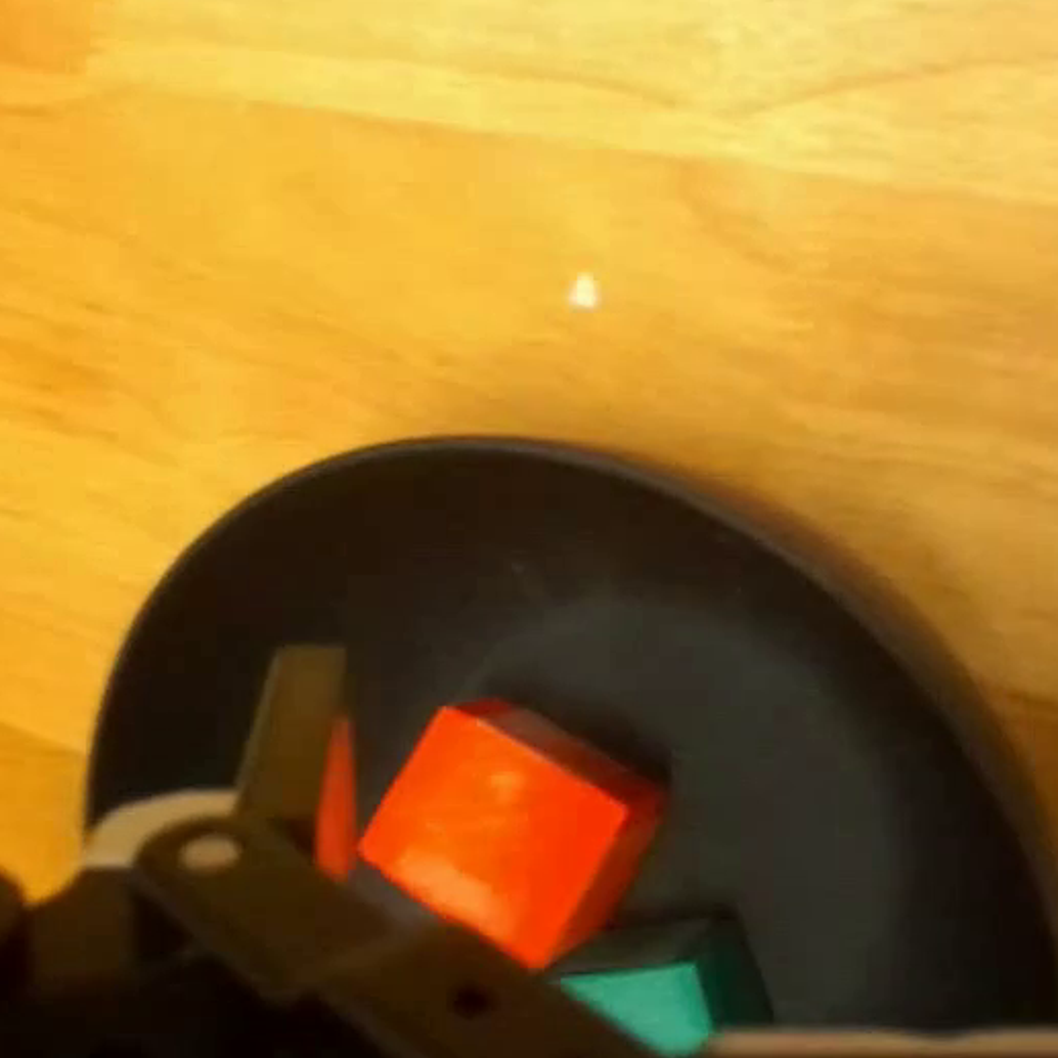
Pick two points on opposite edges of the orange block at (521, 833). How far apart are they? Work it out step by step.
True size ≈ 4.7 cm
Edges: (406, 765), (622, 894)
Size in pixels = √((622 - 406)² + (894 - 765)²) = 252 px
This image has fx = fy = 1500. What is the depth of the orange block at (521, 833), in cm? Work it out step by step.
Depth = focal length × true size / size in pixels = 1500 × 4.7 / 252 = 28.0 cm
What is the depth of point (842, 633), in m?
0.244
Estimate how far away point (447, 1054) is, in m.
0.085
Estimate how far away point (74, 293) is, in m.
0.347
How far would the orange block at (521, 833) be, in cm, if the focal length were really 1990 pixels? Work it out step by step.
Depth = focal length × true size / size in pixels = 1990 × 4.7 / 252 = 37.1 cm
